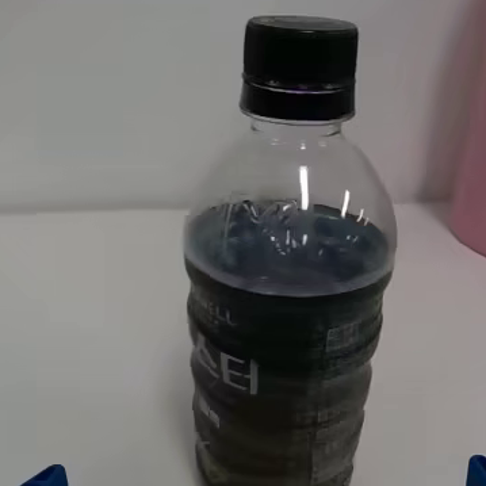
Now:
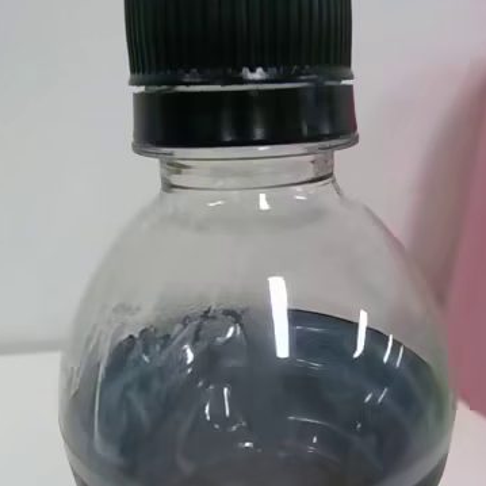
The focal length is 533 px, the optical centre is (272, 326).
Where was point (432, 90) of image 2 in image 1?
out of view
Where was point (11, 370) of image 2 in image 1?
[91, 220]
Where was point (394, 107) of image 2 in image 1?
out of view
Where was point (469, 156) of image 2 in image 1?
out of view
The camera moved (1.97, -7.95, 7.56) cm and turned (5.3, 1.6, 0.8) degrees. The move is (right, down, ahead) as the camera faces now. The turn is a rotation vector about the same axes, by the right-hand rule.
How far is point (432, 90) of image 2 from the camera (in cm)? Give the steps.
Same point in image 1: out of view, so can't triangulate
Depth ≈ 36.1 cm
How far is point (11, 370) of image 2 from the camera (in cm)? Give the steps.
Same point in image 1: (91, 220)
Lens distortion: small
Corrected for the turn = (91, 220) rotated by (-5.3, -1.6, -0.8) degrees = (76, 272)
Parallax in y = 272 - 370 = -98 px
Pixels from centre = 272 - 326 = -54 px
Depth = (focal length × move down - pixels from centre × move ahead) / parallax = (533 × (-7.95) - (-54) × 7.56) / (-98) = (-4237.35 - (-408.24)) / (-98) = -3829.11 / (-98) = 39.1 cm
